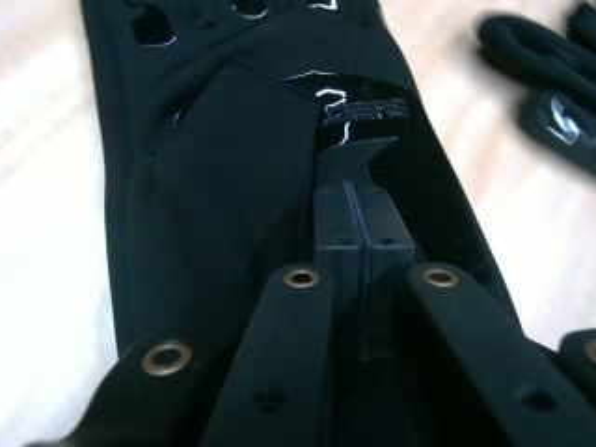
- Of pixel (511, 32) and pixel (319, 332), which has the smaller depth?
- Pixel (319, 332)
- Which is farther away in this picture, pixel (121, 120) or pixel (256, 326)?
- Pixel (121, 120)
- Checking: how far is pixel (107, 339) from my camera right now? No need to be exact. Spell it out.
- Ten centimetres
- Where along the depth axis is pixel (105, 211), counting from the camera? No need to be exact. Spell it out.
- Eleven centimetres
